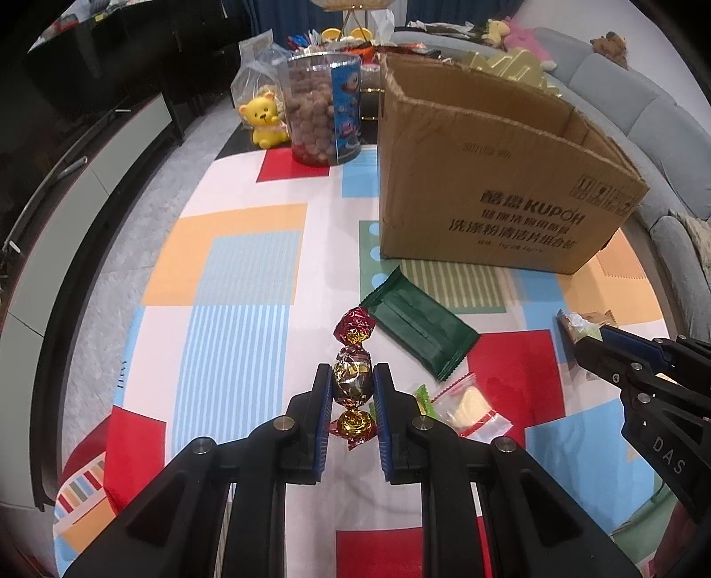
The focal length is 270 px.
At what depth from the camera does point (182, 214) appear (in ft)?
0.976

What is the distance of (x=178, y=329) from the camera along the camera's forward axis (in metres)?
0.222

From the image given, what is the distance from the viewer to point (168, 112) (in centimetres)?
98.6

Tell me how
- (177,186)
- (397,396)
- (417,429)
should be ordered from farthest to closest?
(177,186) > (397,396) > (417,429)

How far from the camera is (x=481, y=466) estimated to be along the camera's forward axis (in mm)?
63

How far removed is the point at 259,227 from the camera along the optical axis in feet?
0.905

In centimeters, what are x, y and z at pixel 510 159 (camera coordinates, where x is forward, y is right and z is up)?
(13.4, 10.0, 9.0)

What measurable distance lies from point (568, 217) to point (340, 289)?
21.0cm

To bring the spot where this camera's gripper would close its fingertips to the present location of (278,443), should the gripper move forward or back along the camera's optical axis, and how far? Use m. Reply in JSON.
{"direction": "back", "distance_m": 0.061}

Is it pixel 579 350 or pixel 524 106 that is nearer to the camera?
pixel 579 350

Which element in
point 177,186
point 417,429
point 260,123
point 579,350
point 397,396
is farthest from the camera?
point 177,186

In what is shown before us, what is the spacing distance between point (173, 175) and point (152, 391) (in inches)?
52.41

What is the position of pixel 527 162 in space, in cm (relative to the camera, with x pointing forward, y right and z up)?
(13.1, 11.2, 9.0)

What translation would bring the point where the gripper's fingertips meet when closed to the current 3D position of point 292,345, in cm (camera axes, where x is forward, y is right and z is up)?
(8.4, -4.8, 0.0)

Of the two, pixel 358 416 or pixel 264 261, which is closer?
pixel 358 416

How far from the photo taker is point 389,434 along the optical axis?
0.248 ft

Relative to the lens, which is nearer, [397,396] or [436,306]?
[397,396]

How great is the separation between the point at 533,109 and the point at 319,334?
1.096 ft

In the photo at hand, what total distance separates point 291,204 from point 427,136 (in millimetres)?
195

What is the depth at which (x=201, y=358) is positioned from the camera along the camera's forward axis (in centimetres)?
20.9

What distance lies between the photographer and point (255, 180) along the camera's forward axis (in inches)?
12.52

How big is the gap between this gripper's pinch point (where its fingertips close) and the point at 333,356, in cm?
8.1

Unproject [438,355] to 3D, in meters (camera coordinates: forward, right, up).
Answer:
(0.200, 0.066, -0.041)

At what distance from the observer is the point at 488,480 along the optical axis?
60 mm

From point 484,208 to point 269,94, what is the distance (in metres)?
0.342

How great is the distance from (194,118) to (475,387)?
2264mm

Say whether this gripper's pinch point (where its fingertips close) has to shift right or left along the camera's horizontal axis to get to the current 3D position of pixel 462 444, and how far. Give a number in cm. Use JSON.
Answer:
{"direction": "right", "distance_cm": 3.5}
